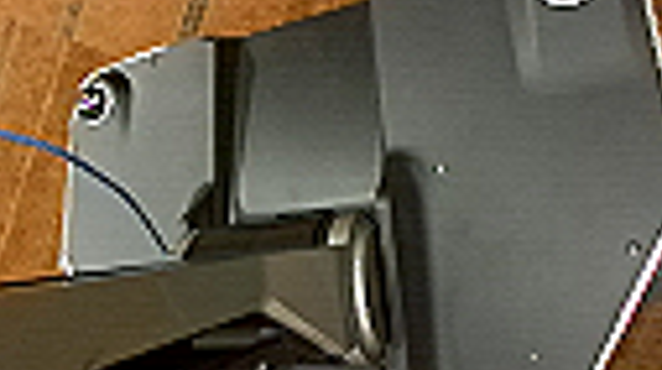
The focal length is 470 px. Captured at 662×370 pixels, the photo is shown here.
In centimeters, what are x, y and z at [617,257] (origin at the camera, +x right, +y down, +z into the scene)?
(22.1, 5.6, 35.9)

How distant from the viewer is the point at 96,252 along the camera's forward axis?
56.4 centimetres

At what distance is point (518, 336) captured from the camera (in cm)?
36.8

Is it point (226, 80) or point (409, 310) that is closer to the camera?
point (409, 310)

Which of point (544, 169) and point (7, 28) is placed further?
point (7, 28)

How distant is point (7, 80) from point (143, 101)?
2.372 ft

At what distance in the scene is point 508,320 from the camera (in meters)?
0.37

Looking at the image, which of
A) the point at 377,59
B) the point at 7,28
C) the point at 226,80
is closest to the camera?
the point at 377,59

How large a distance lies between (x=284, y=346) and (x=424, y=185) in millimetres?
196

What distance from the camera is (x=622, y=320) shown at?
34.5cm

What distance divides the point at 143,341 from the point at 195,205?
33.9 cm

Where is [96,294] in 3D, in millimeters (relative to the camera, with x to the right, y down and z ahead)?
(-84, 39, 170)

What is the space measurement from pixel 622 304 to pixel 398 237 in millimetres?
177

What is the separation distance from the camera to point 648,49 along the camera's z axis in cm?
37.5

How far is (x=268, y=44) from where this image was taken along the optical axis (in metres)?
0.57

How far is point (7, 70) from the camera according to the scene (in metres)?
1.08

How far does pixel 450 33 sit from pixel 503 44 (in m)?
0.05

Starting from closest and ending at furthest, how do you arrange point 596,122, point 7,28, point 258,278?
point 258,278 < point 596,122 < point 7,28

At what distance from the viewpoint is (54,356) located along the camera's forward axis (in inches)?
6.04

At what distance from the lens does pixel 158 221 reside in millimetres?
533

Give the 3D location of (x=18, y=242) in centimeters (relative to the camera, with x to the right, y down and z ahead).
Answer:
(-68.8, 12.7, 104.5)

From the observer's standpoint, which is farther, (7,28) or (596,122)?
(7,28)

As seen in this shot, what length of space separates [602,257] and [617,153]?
0.277ft
